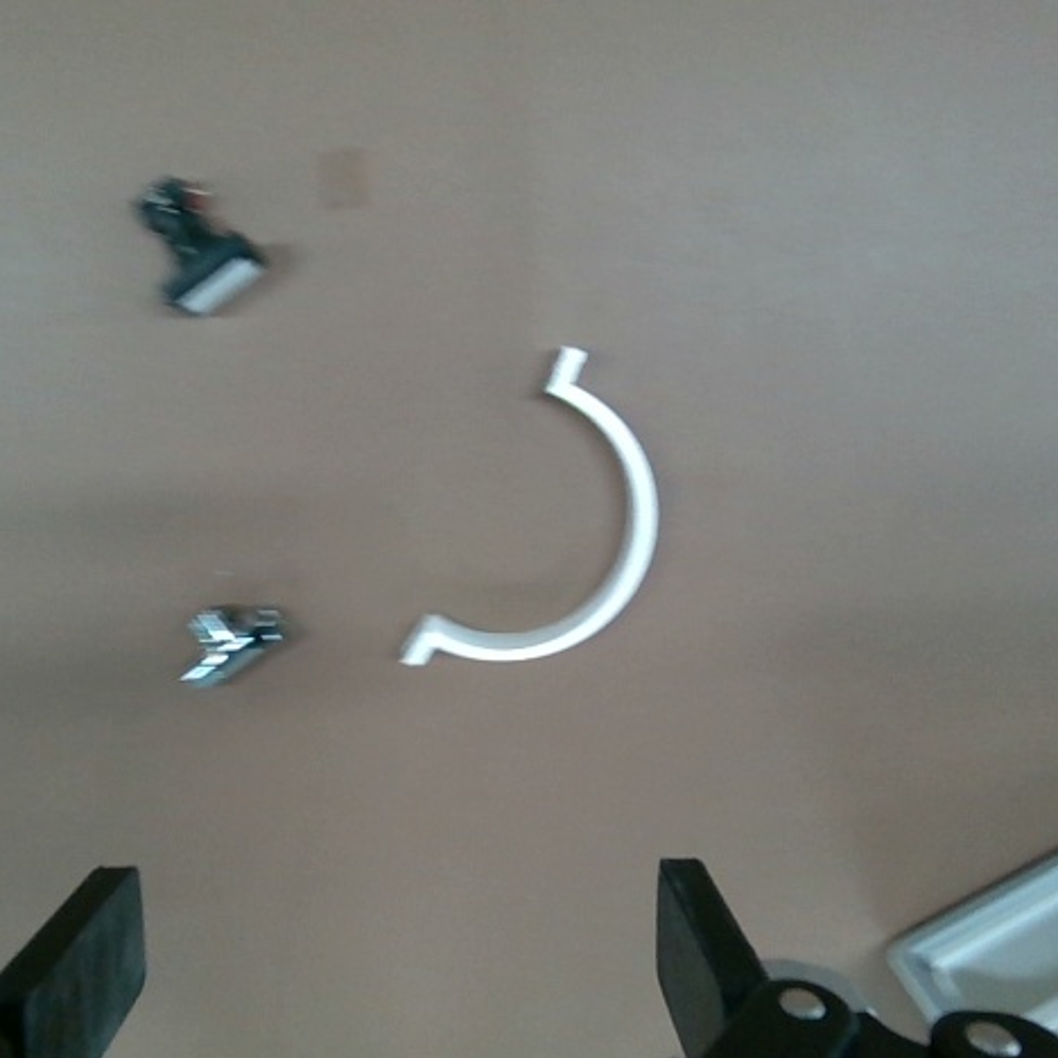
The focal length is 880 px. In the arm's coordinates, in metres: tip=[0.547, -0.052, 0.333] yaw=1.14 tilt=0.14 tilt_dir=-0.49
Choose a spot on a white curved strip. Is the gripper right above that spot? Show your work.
White curved strip: at (439, 634)
Spot straight below the gripper: (445, 525)
Gap right in the image ≈ -0.005 m
Gap up in the image ≈ -0.059 m
Image right, in the arm's axes = (cos(yaw), sin(yaw)) = (cos(1.14), sin(1.14)) = (0.418, 0.909)
Image up, in the arm's axes = (-sin(yaw), cos(yaw)) = (-0.909, 0.418)
Move = gap right × image right + gap up × image up = -0.005 × (0.418, 0.909) + (-0.059) × (-0.909, 0.418) = (0.052, -0.029) m
New position = tip + move = (0.547, -0.052) + (0.052, -0.029) = (0.599, -0.081) m
Length of the move = √(0.052² + (-0.029)²) = 0.060 m
Lined up (within 0.02 m)? 0.060 ≥ 0.02, so no
